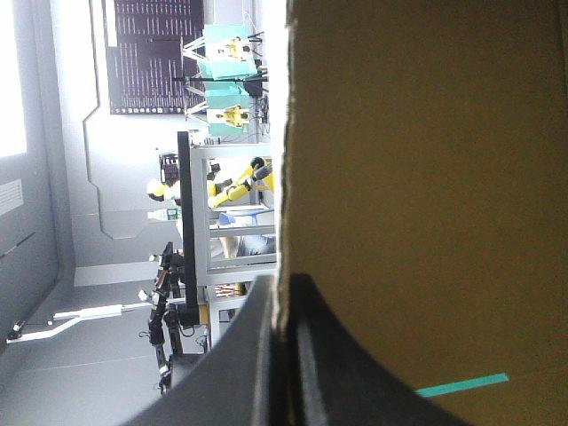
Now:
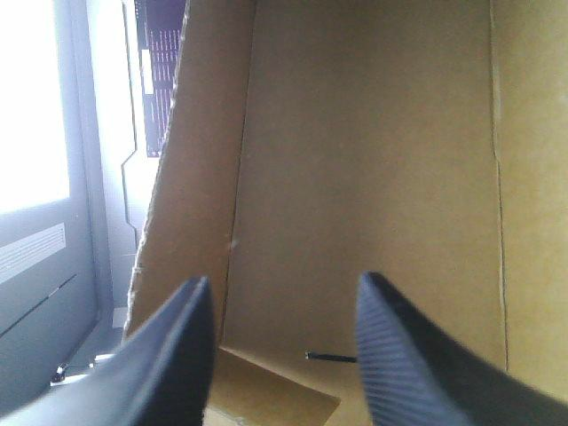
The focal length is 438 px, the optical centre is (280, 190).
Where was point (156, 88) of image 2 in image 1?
[120, 41]
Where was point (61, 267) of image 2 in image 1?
[19, 225]
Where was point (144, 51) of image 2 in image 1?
[108, 1]
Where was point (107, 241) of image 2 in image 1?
[68, 200]
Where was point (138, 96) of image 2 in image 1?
[101, 49]
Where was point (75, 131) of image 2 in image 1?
[33, 82]
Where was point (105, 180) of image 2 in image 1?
[65, 136]
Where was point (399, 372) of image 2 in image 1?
on the gripper
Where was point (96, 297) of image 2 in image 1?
[56, 256]
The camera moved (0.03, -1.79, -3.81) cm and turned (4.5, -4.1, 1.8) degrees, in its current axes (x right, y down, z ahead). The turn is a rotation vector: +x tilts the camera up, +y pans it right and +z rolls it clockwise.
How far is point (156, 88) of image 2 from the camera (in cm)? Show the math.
In image 1: (120, 41)
Lens distortion: small
With the camera's turn undone = (120, 41) rotated by (-4.5, 4.1, -1.8) degrees = (154, 86)
Parallax in x = 154 - 156 = -2 px, too small to triangulate
Estimated depth ≈ 438.0 cm
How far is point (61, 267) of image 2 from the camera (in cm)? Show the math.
In image 1: (19, 225)
Lens distortion: small
With the camera's turn undone = (19, 225) rotated by (-4.5, 4.1, -1.8) degrees = (59, 265)
Parallax in x = 59 - 61 = -2 px, too small to triangulate
Estimated depth ≈ 386.1 cm
